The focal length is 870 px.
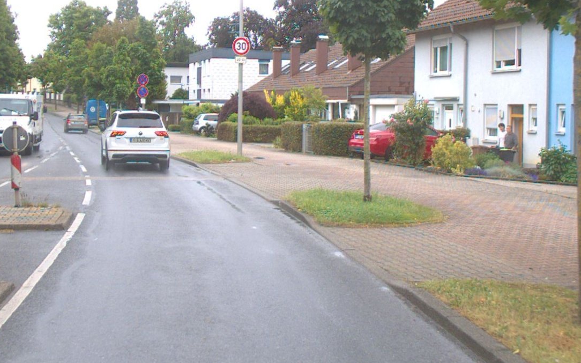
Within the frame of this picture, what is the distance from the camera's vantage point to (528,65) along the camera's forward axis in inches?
1169

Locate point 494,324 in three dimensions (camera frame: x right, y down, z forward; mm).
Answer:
(1500, 992, 6533)

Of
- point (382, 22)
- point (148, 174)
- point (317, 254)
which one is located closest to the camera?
point (317, 254)

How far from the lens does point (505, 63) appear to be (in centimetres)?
3137

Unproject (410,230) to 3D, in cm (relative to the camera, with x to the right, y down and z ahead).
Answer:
(171, 66, 1255)

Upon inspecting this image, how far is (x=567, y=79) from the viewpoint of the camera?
90.4 feet

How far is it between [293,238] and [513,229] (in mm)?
3422

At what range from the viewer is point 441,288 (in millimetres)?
7973

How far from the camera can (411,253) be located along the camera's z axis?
1076 centimetres

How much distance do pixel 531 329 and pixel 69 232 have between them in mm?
6979

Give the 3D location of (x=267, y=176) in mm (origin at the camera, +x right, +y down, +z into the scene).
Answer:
(-593, -132, 22185)

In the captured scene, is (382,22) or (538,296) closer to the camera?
(538,296)

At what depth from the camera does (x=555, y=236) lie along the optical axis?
1232cm

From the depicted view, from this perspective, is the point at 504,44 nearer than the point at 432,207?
No

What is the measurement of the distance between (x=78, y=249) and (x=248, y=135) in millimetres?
36341

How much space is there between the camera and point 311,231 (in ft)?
40.3

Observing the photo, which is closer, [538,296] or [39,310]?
[39,310]

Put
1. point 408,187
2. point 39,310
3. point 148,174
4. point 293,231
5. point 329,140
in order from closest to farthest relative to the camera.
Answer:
point 39,310
point 293,231
point 408,187
point 148,174
point 329,140

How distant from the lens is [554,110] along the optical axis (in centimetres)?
2835

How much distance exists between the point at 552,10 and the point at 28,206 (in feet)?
30.0

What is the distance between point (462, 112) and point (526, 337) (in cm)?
2924

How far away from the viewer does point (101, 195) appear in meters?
16.8

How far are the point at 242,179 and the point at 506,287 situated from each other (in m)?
13.1
